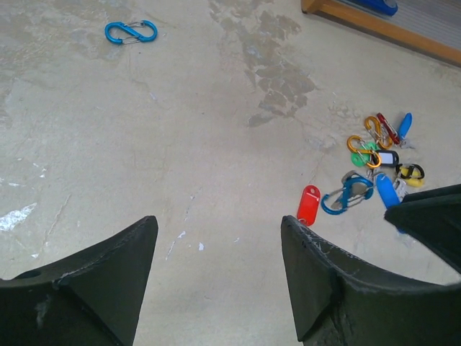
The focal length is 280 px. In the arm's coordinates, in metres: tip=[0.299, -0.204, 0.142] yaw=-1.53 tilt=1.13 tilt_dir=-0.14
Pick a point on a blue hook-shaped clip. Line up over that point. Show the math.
Blue hook-shaped clip: pixel (138, 37)
Where the gripper would land: (176, 235)
Error right in the picture ≈ -0.051 m
Error up in the picture ≈ 0.197 m
Picture right, in the arm's axes = (cos(yaw), sin(yaw)) = (cos(-1.53), sin(-1.53)) = (0.041, -0.999)
Picture up, in the arm's axes = (-sin(yaw), cos(yaw)) = (0.999, 0.041)
Move = error right × picture right + error up × picture up = -0.051 × (0.041, -0.999) + 0.197 × (0.999, 0.041) = (0.195, 0.059) m
Goal = tip + move = (0.299, -0.204) + (0.195, 0.059) = (0.494, -0.145) m
Length of the move = √(0.195² + 0.059²) = 0.204 m
Already lined up (within 0.02 m)? 0.204 ≥ 0.02, so no
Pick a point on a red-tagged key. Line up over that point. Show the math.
Red-tagged key: pixel (310, 202)
Where the gripper would land: (176, 235)
Error right in the picture ≈ 0.147 m
Error up in the picture ≈ 0.038 m
Picture right, in the arm's axes = (cos(yaw), sin(yaw)) = (cos(-1.53), sin(-1.53)) = (0.041, -0.999)
Picture up, in the arm's axes = (-sin(yaw), cos(yaw)) = (0.999, 0.041)
Move = error right × picture right + error up × picture up = 0.147 × (0.041, -0.999) + 0.038 × (0.999, 0.041) = (0.044, -0.145) m
Goal = tip + move = (0.299, -0.204) + (0.044, -0.145) = (0.343, -0.349) m
Length of the move = √(0.044² + (-0.145)²) = 0.152 m
Already lined up (within 0.02 m)? 0.152 ≥ 0.02, so no
